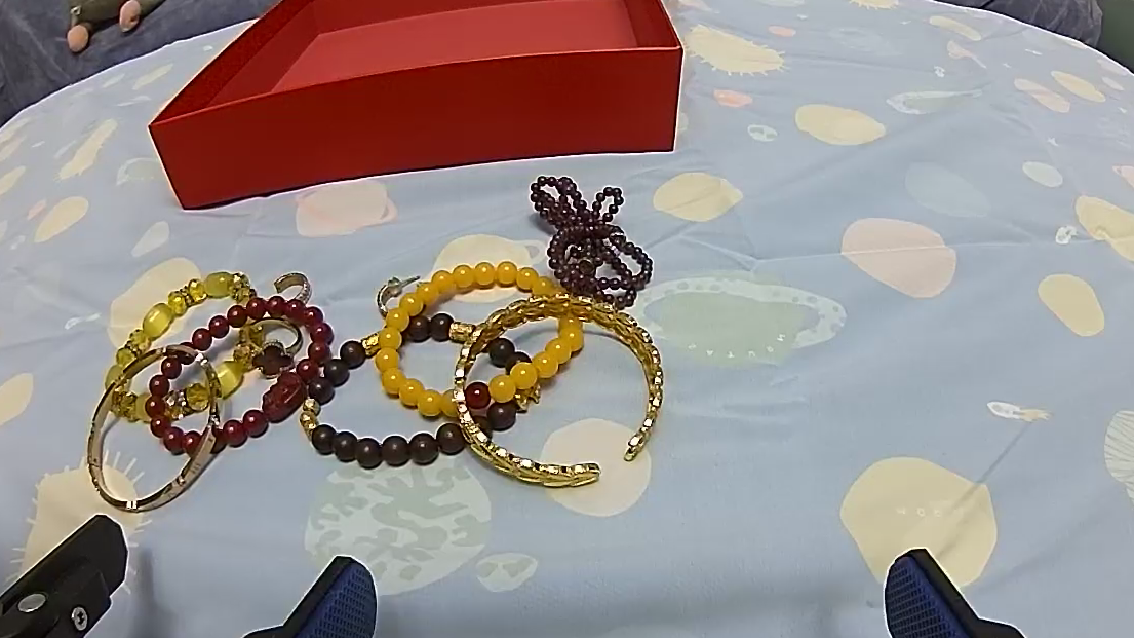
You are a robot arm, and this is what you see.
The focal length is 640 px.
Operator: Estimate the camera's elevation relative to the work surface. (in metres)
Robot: Roughly 0.143 m.
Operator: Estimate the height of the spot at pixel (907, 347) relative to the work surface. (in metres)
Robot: Roughly 0.000 m.
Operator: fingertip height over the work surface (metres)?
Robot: Roughly 0.019 m.
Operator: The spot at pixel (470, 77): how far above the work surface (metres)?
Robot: Roughly 0.042 m.
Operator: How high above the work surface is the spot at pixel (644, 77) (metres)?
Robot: Roughly 0.037 m.
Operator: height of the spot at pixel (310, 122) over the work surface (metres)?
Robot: Roughly 0.033 m.
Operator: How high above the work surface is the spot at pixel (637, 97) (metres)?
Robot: Roughly 0.028 m.
